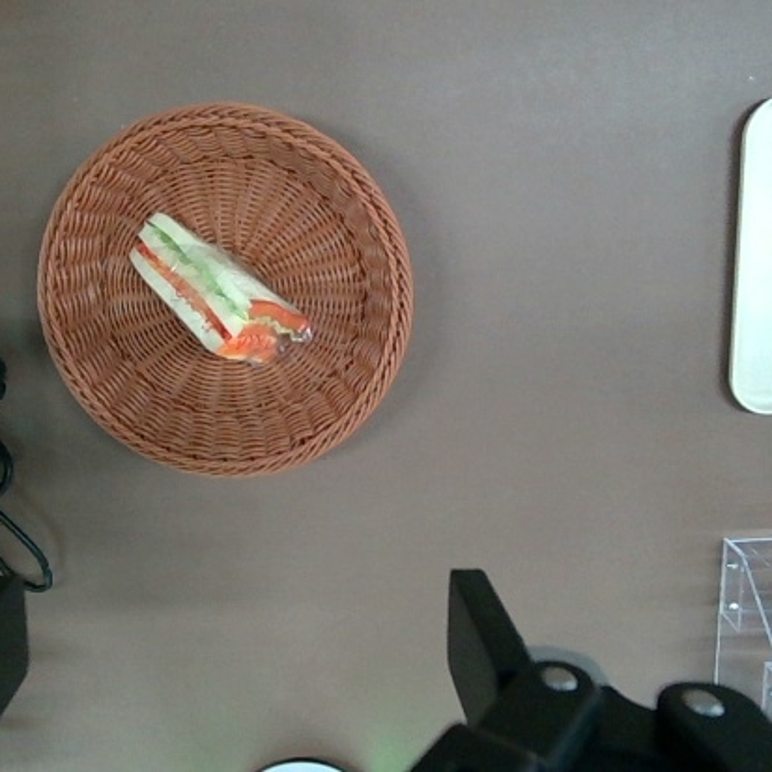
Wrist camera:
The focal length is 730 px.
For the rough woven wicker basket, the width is 291 mm.
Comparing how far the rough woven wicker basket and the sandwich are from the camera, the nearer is the sandwich.
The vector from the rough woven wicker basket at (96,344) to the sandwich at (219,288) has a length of 154 mm.
